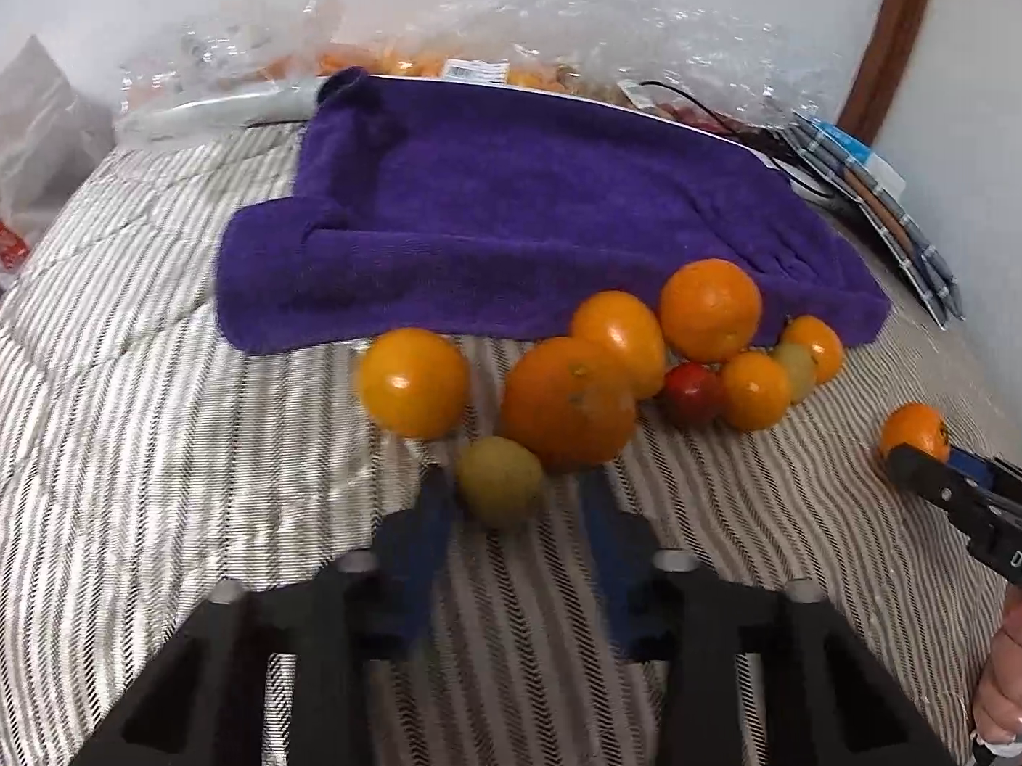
**Question:** How wide is the small yellow-green fruit, so I know how far to open the claw?
**Answer:** Approximately 1.0 inches.

**Question:** The small yellow-green fruit — depth?
**Answer:** Around 4.4 inches.

